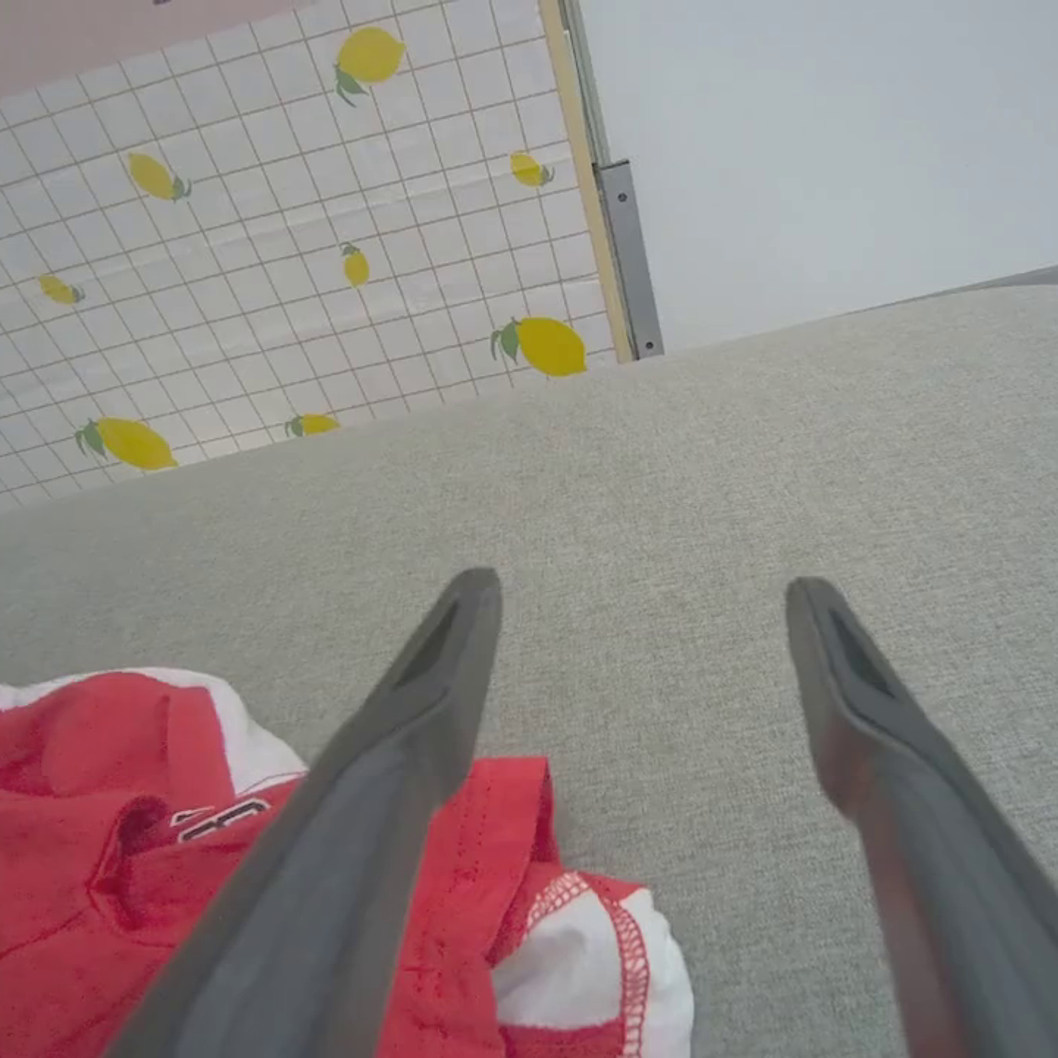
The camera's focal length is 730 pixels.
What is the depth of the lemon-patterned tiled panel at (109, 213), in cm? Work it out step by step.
Physical span ~ 42.0 cm
Opposite edges: (76, 77), (164, 436)
Span in pixels = sqrt((164 - 76)**2 + (436 - 77)**2) = 370 px
Depth = focal length * physical span / span in pixels = 730 * 42.0 / 370 = 82.9 cm
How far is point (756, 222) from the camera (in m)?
1.01
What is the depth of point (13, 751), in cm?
22.9
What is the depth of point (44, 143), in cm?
76.8
